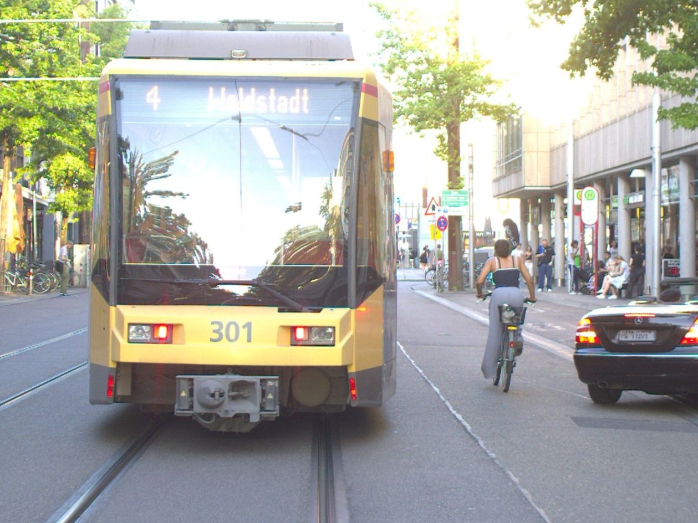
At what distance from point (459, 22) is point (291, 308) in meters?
56.6

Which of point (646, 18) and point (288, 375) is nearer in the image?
point (288, 375)

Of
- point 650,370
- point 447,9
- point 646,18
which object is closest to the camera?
point 650,370

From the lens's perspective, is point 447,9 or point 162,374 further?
point 447,9

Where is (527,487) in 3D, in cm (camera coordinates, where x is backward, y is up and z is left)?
(-1253, -148, -118)

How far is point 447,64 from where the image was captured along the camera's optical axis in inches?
2827

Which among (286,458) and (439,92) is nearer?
(286,458)

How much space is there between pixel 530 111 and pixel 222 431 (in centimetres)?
5853

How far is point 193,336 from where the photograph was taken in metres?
13.7

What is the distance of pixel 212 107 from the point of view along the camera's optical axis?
14409mm

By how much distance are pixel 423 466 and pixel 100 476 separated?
7.63 feet

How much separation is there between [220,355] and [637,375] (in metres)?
6.43

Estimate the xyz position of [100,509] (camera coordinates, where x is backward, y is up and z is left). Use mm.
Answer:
(-11328, -1474, 1489)

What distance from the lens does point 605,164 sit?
63572 mm

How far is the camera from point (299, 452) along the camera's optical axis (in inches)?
556

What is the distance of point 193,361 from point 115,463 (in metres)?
0.91

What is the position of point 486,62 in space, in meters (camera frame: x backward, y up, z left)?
(-70.46, 7.30, -5.09)

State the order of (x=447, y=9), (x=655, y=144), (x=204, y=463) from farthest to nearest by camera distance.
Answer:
1. (x=447, y=9)
2. (x=655, y=144)
3. (x=204, y=463)

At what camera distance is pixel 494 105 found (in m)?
71.9

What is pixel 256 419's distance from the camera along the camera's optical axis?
529 inches

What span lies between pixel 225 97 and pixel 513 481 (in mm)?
3772

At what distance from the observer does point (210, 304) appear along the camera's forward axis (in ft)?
45.4

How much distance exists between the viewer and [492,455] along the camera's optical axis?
14.3 meters
